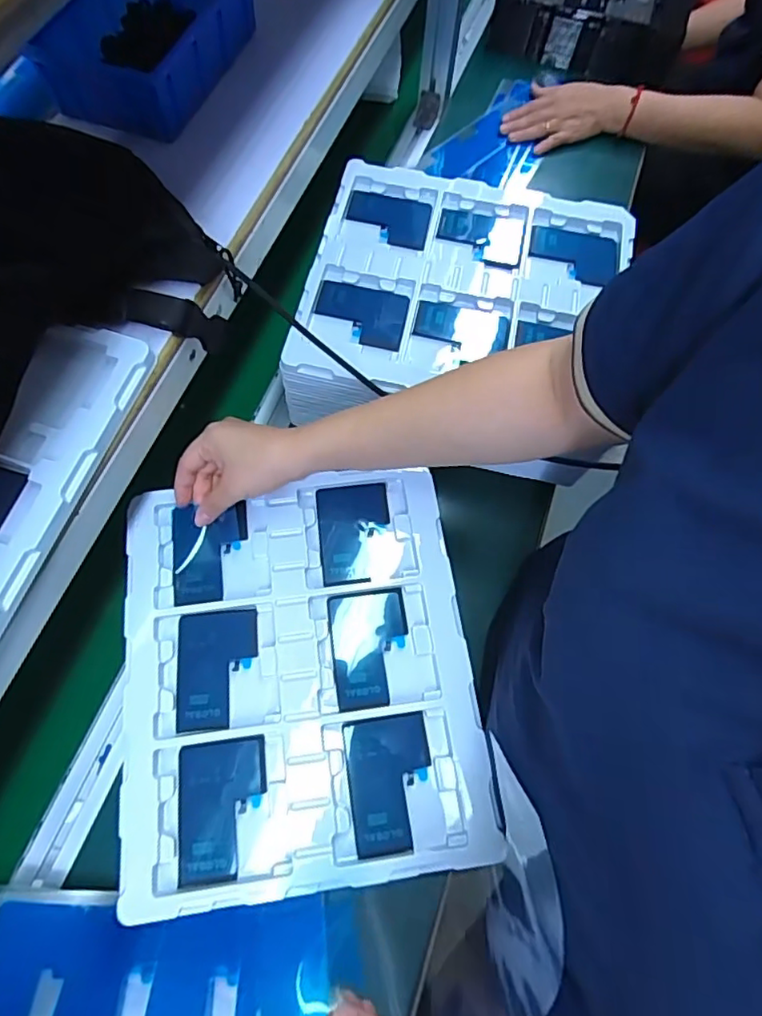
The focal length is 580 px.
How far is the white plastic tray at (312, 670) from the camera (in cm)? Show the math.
Opposite edges: (309, 477), (309, 896)
Physical size: about 34.6 cm
Size in the image = 896 - 477 = 419 px
Distance = focal length * physical size / size in the image = 580 * 34.6 / 419 = 47.9 cm
